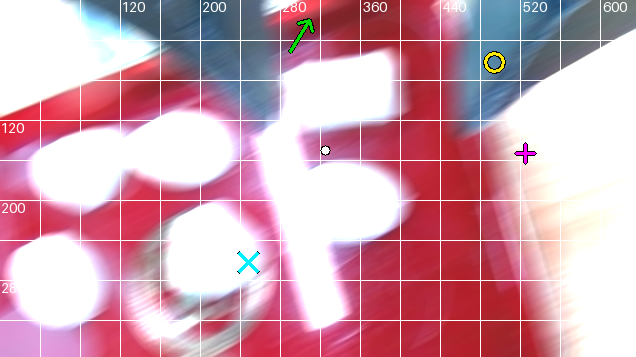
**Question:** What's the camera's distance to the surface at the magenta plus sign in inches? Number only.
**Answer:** 8.3

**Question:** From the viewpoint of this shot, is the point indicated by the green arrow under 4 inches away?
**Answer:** no

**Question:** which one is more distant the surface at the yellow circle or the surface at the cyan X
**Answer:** surface at the cyan X

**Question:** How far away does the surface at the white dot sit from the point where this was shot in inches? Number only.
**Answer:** 9.1

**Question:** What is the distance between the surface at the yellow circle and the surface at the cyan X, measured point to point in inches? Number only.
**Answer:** 5.8

